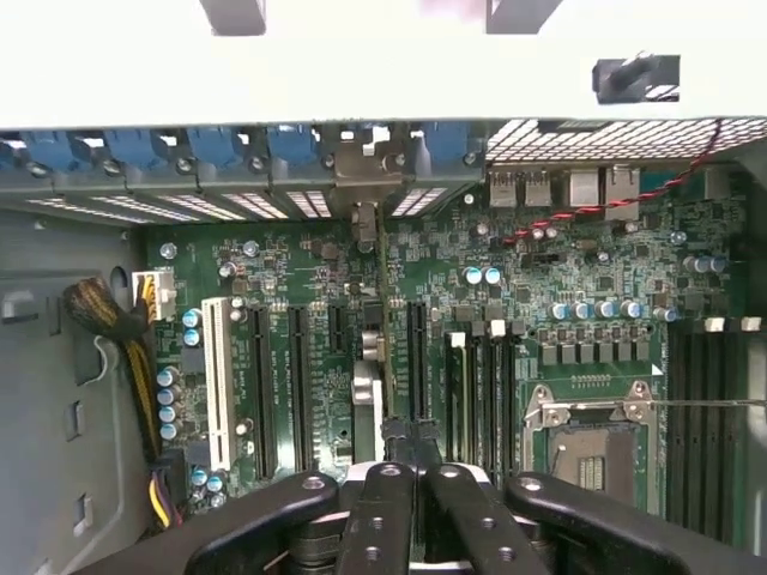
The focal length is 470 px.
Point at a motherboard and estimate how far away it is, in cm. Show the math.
Location: (525, 342)
Edge pixels: (155, 342), (669, 344)
Apparent span = √((669 - 155)² + (344 - 342)²) = 514 px
Physical span ≈ 27.7 cm
Distance = focal length × physical span / apparent span = 470 × 27.7 / 514 = 25.3 cm
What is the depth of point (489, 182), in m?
0.234
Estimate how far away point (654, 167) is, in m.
0.224
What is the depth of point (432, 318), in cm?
25.0
